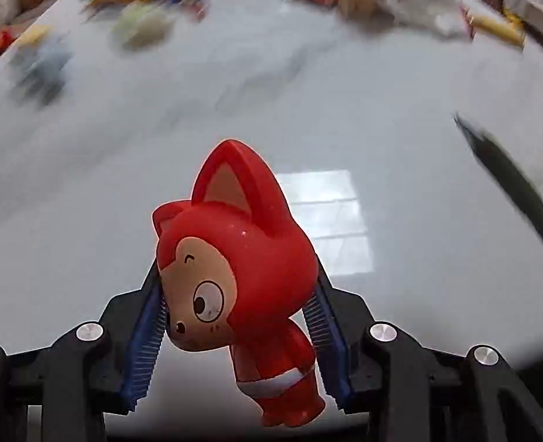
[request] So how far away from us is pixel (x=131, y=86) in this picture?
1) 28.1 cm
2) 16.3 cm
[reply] 1)
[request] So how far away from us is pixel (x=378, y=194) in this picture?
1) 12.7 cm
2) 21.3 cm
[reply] 2)
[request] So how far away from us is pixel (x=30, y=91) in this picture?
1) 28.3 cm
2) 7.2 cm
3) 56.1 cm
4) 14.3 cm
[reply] 1)
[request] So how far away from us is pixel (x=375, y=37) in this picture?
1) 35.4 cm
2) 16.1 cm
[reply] 1)
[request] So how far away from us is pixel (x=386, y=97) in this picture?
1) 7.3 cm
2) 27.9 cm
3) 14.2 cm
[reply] 2)
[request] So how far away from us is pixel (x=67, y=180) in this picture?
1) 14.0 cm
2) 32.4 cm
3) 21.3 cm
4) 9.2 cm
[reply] 3)
